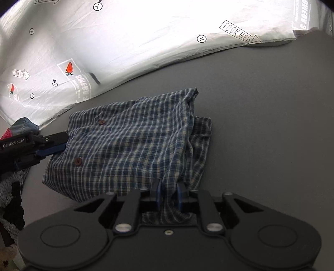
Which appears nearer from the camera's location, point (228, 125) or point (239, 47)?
point (228, 125)

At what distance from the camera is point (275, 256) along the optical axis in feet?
0.106

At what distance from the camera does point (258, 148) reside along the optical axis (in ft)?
0.647

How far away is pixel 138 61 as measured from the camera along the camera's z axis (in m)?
0.448

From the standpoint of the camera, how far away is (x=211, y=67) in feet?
1.160

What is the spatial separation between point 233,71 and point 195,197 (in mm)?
330

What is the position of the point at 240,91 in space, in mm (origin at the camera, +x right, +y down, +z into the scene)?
(139, -105, 272)

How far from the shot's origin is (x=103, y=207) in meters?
0.068

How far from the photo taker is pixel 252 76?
0.286 meters

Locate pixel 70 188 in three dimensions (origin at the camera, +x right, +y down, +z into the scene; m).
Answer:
(-0.151, 0.067, 0.192)

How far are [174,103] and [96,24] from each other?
14.34 inches

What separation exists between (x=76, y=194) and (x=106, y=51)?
1.405ft

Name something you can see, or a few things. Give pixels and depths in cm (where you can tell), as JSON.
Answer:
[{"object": "shirt", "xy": [129, 146], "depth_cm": 19.7}, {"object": "fuzzy grey fabric", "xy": [8, 188]}]

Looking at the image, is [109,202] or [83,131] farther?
[83,131]

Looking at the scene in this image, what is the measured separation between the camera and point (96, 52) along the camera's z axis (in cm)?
39.1

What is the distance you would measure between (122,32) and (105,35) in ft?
0.178

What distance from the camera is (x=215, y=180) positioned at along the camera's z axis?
19.8 centimetres

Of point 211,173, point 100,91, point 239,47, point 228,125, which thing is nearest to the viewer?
point 211,173
